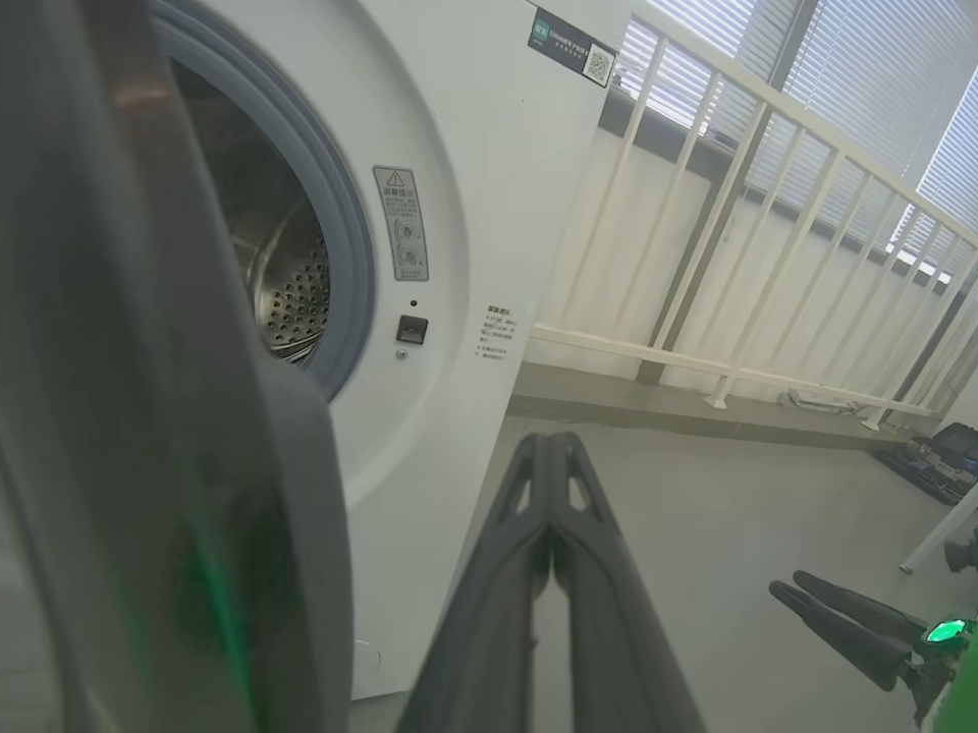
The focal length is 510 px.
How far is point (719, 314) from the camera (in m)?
1.570
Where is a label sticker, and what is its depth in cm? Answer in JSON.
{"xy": [394, 179], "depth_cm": 33.0}
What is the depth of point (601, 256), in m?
1.347
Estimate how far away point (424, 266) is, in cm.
36.6
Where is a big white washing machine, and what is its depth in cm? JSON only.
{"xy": [394, 125], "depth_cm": 31.3}
